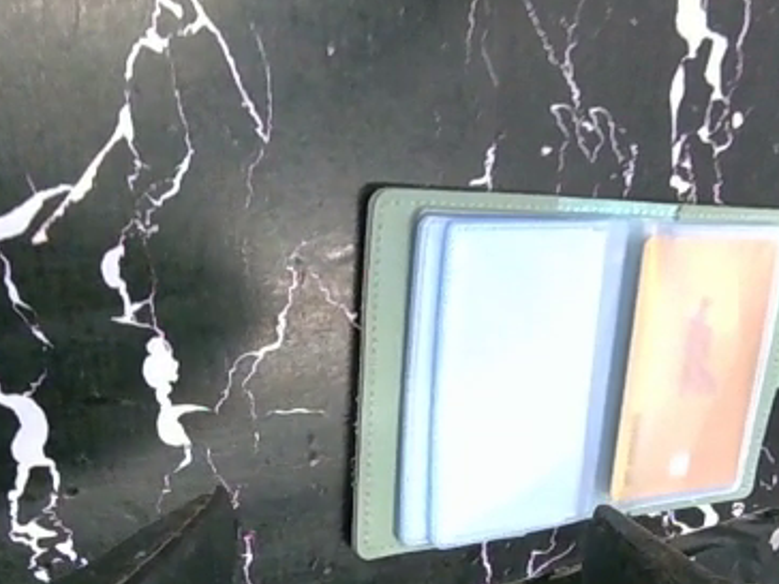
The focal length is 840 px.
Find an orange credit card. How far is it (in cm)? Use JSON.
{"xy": [703, 298], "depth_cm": 26.5}
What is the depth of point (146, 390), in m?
0.207
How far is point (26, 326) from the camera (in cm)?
19.0
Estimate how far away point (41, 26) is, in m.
0.174
